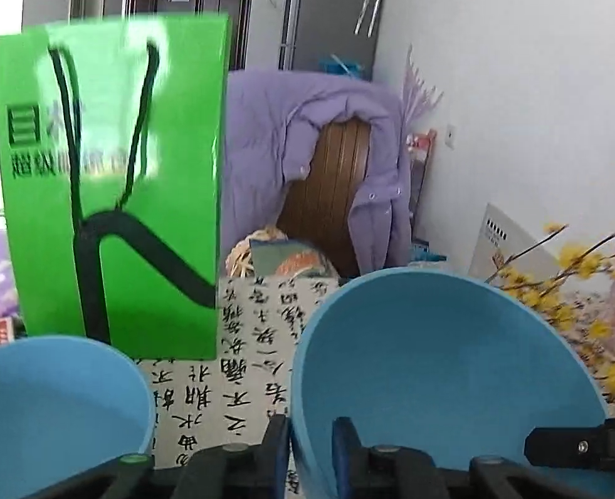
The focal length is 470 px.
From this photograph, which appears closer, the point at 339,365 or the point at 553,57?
the point at 339,365

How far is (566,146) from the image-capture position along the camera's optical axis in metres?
1.094

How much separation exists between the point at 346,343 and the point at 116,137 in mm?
211

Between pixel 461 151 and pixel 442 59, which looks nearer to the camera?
pixel 461 151

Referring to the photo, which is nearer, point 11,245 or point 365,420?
point 365,420

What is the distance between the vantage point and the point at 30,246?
314mm

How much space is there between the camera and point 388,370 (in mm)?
212

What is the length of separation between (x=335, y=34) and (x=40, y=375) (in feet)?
9.107

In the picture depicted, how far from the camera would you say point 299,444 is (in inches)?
5.00

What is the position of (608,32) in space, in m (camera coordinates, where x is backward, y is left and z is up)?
(-0.892, -0.729, 0.567)

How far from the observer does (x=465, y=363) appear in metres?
0.217

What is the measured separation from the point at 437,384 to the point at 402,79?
7.527 ft

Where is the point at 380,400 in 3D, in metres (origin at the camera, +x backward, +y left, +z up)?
(-0.209, -0.034, -0.070)

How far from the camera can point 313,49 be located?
2.679m

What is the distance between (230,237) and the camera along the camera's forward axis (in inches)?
37.91

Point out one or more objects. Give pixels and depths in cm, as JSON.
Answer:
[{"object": "large blue bowl", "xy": [444, 370], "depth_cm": 21.8}, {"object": "green paper bag", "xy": [111, 176], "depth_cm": 30.5}]

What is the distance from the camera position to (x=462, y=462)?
202mm

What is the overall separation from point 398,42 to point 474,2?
0.810m
